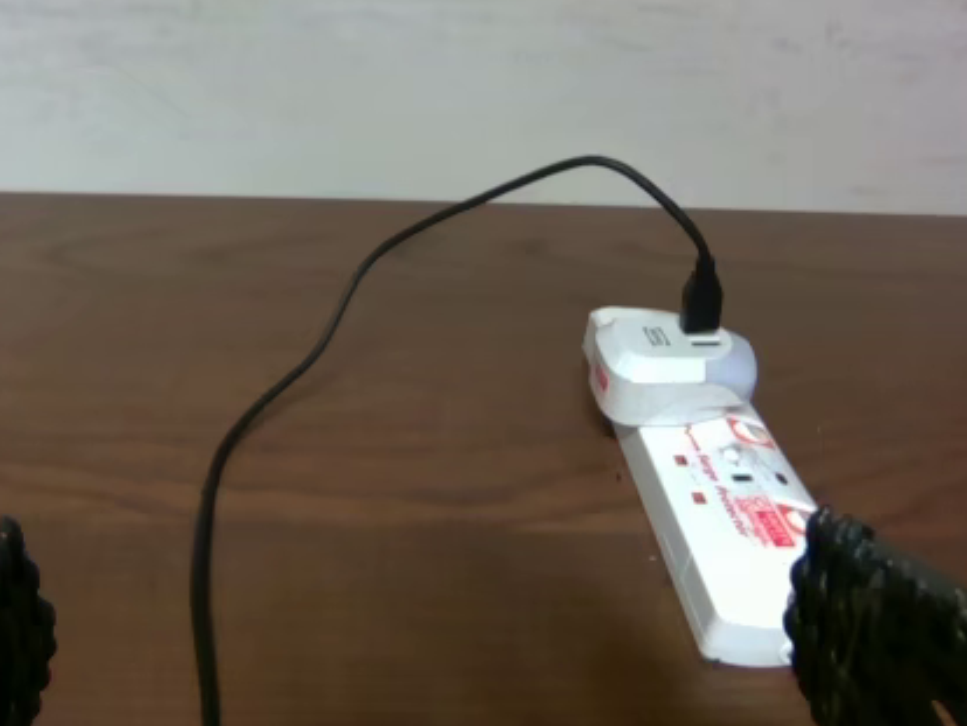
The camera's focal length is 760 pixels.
**Would moving the gripper 23 cm in its pointing direction leave it still before the white adapter at x=727, y=500? Reply YES or NO.**
NO

**Please say if the white adapter at x=727, y=500 is on the left or right of the tool.**
right

